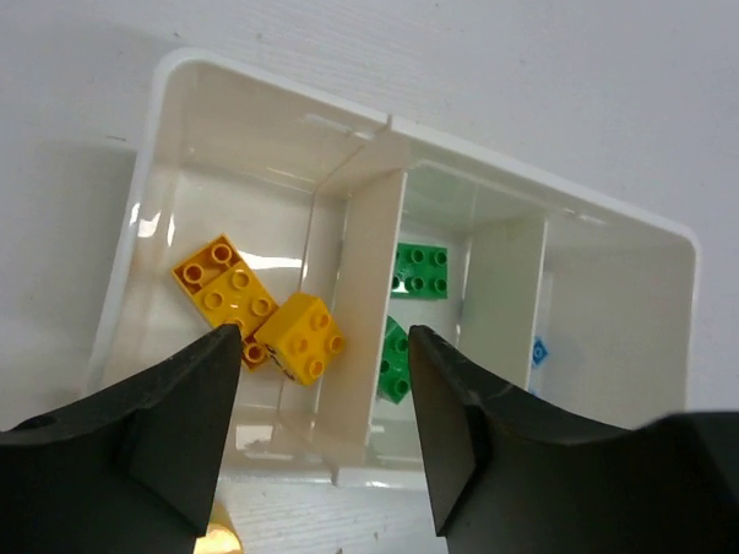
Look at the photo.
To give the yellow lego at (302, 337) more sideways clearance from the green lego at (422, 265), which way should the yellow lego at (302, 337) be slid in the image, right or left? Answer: Left
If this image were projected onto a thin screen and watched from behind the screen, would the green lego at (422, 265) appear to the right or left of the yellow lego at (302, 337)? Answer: Left
